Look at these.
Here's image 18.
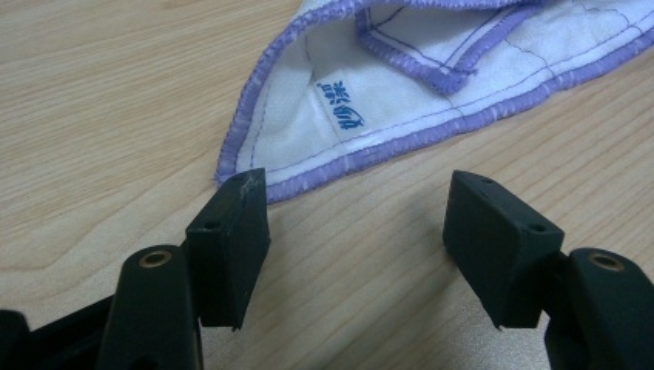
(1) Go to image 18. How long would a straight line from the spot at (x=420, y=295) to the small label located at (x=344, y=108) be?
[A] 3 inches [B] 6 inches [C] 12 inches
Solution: A
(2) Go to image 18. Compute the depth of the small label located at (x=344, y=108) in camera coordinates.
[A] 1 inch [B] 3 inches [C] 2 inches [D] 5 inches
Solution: D
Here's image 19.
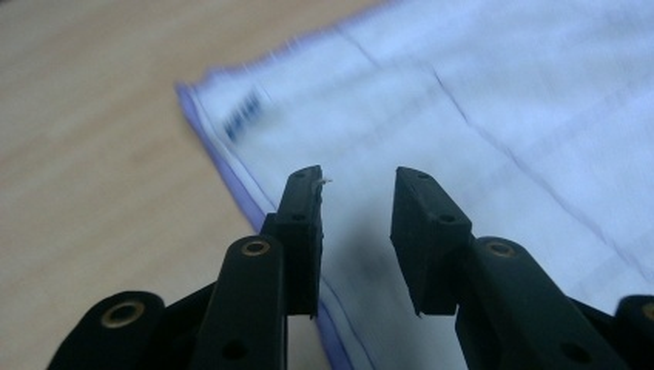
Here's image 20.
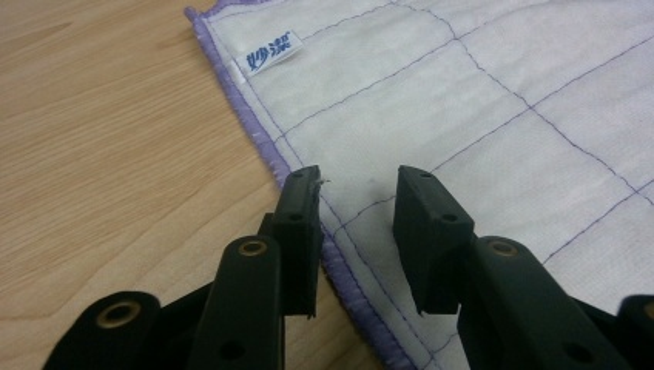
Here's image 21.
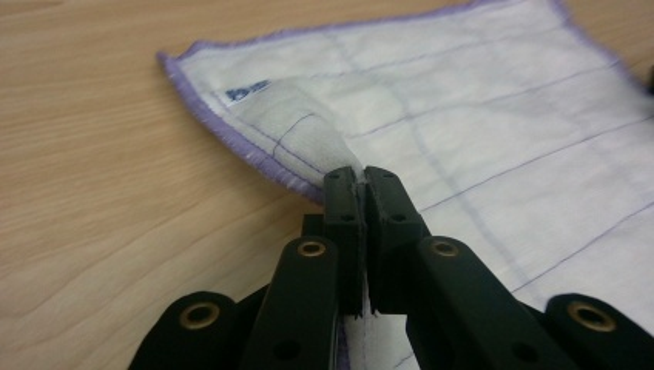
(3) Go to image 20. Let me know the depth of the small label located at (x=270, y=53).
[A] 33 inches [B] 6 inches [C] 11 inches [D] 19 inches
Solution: B
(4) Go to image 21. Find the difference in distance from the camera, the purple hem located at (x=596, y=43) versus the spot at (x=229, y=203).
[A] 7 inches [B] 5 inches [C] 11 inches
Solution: B
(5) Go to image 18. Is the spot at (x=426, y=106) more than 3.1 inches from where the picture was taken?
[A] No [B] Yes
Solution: B
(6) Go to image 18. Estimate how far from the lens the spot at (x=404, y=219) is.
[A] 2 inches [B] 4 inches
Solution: B
